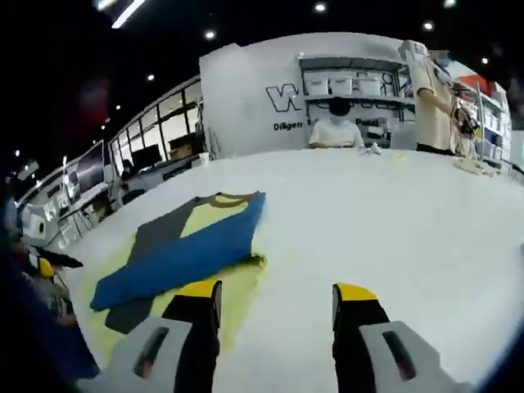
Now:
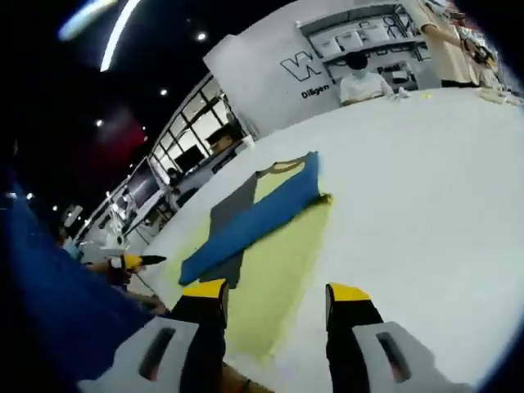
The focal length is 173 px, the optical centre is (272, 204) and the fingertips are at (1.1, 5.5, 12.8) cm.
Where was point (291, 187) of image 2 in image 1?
[223, 232]
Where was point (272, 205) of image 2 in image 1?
[197, 248]
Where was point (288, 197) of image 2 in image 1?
[217, 244]
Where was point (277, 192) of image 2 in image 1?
[207, 232]
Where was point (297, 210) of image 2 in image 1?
[223, 264]
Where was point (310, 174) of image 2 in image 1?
[249, 221]
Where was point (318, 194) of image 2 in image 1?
[249, 254]
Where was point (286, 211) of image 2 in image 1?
[210, 262]
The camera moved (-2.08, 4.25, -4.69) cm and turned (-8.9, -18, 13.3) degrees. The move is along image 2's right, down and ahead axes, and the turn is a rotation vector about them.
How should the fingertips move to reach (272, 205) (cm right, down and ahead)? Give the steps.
In image 1: (197, 248)
Lens distortion: too large to triangulate
Depth by eye ≈ 32.5 cm
Right of the camera = (x - centre x) × depth / focal length = (272 - 272) × 32.5 / 173 = 0.0 cm
Down from the camera = (y - centre y) × depth / focal length = (205 - 204) × 32.5 / 173 = 0.2 cm
Offset = (right, down, depth) - fingertips = (0.0, 0.2, 32.5) - (1.1, 5.5, 12.8) = (-1.1, -5.3, 19.7) cm
Between the fingers? no
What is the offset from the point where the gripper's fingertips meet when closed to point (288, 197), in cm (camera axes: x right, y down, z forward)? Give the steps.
In image 1: (217, 244)
Lens distortion: too large to triangulate
Depth by eye ≈ 31.3 cm
Right of the camera = (x - centre x) × depth / focal length = (288 - 272) × 31.3 / 173 = 2.9 cm
Down from the camera = (y - centre y) × depth / focal length = (197 - 204) × 31.3 / 173 = -1.3 cm
Offset = (right, down, depth) - fingertips = (2.9, -1.3, 31.3) - (1.1, 5.5, 12.8) = (1.8, -6.8, 18.5) cm
Between the fingers? no
